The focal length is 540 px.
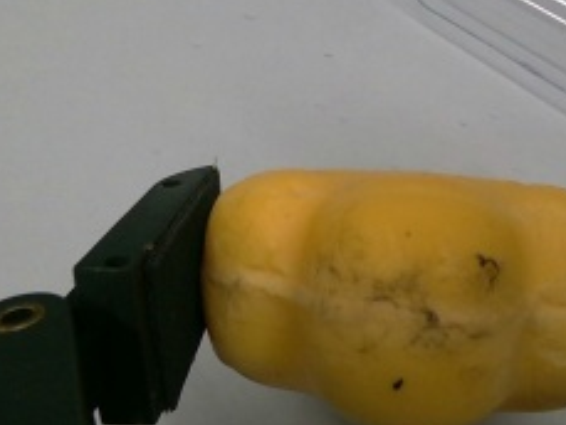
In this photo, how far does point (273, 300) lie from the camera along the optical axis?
0.244 ft

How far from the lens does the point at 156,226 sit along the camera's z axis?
0.078 metres

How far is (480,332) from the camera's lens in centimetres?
6.2

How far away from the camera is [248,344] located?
0.078 meters

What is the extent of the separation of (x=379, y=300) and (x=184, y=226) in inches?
1.26

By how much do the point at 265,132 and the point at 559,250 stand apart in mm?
115

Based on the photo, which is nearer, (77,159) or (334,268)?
(334,268)

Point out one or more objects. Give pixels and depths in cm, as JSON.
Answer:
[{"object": "soap", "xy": [413, 315], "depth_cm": 6.1}]

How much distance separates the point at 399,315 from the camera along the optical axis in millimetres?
62

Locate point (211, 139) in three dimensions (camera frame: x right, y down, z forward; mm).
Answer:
(-22, -23, 174)

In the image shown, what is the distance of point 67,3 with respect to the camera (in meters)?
0.217

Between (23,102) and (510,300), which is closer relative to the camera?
(510,300)

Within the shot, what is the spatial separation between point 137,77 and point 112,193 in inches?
1.86

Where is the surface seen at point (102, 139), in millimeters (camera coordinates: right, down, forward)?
(-57, -24, 180)

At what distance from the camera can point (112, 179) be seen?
0.562ft

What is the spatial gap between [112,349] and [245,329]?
0.017 meters

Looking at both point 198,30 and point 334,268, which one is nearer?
point 334,268

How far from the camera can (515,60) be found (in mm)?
171
